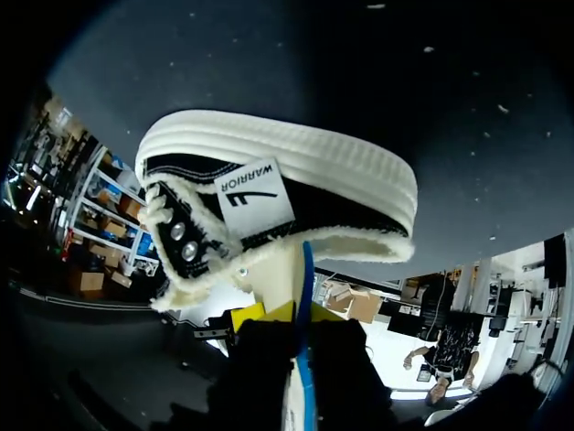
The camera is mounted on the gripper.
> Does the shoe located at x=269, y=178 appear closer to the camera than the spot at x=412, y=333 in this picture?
Yes.
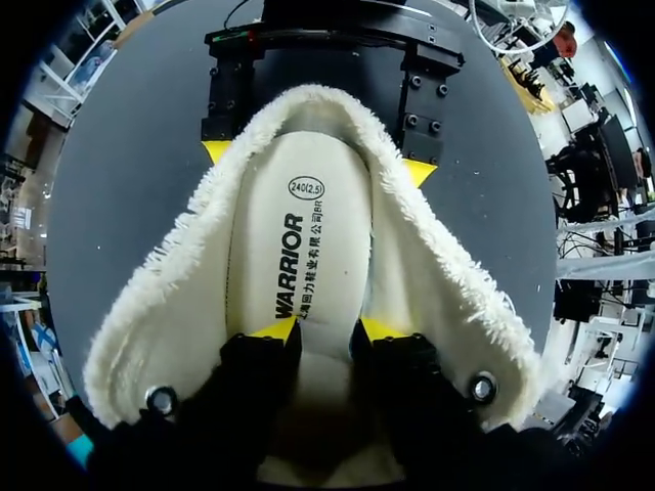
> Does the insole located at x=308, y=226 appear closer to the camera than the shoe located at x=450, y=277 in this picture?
No.
